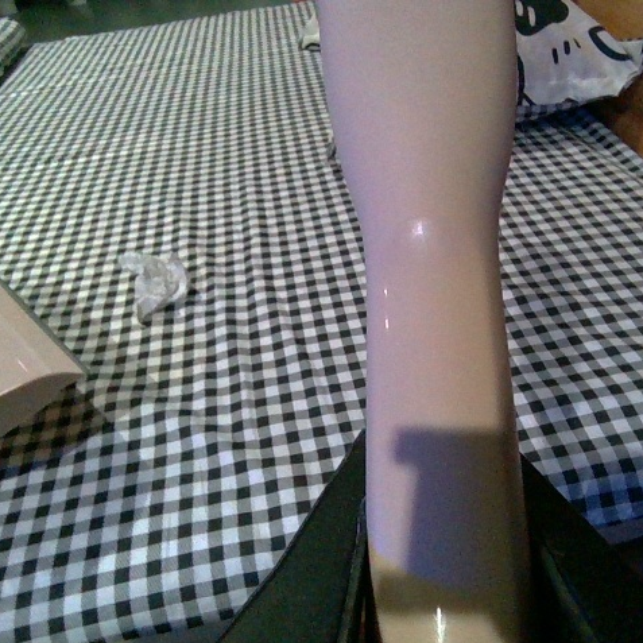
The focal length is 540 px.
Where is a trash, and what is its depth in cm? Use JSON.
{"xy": [161, 279], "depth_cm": 54.1}
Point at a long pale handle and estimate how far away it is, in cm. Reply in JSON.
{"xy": [418, 70], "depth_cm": 9.5}
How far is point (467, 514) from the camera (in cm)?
7.1
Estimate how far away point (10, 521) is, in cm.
38.9
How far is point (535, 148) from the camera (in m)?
0.73
